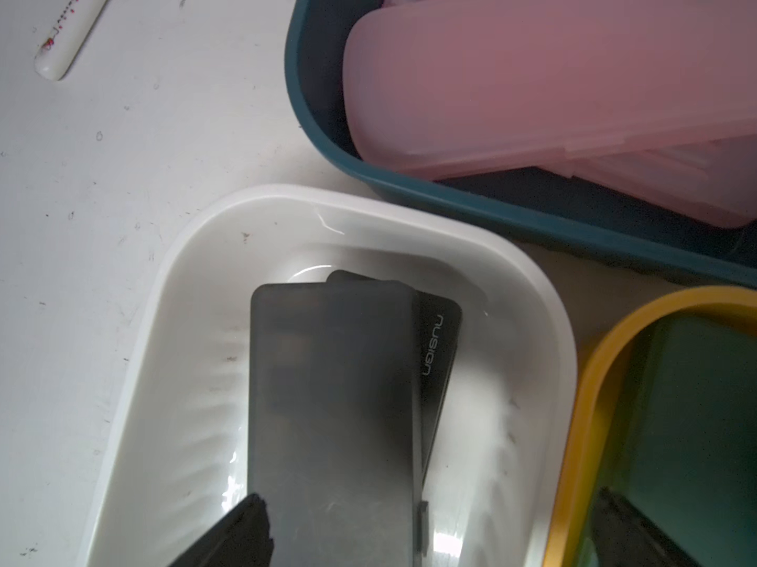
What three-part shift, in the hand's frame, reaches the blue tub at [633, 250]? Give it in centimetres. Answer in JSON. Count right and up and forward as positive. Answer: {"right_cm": 7, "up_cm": 5, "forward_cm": 6}
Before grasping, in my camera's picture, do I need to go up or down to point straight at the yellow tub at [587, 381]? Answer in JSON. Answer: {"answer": "up"}
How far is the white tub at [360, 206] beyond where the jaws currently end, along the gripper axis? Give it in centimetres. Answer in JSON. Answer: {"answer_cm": 7}
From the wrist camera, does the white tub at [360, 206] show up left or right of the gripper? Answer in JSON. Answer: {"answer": "left"}
